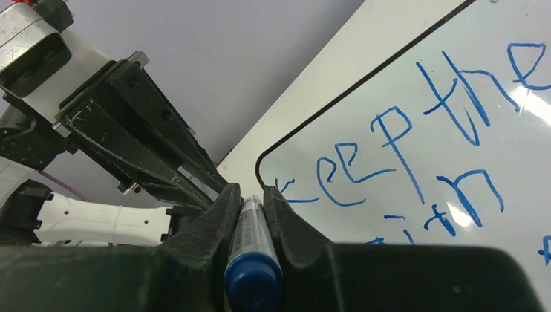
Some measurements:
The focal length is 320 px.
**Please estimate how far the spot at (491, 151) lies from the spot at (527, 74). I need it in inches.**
2.8 in

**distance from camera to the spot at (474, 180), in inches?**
11.8 in

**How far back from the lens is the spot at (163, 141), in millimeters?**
223 mm

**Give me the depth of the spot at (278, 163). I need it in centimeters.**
38.9 cm

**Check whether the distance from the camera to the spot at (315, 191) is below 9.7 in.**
no

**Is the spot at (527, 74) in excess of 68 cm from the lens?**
no

